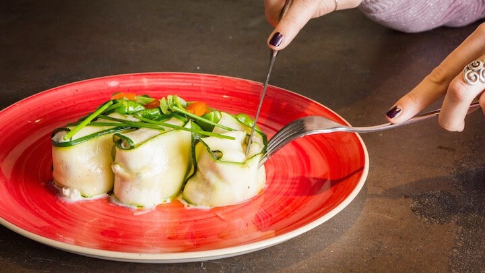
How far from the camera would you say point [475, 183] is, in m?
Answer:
0.695 m
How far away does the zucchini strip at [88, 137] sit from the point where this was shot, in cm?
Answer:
64.1 cm
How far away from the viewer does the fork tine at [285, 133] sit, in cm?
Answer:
66.2 cm
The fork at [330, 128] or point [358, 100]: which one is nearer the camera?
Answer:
The fork at [330, 128]
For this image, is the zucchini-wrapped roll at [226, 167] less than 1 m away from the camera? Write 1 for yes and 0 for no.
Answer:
1
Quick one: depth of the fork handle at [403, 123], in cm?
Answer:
64.5 cm
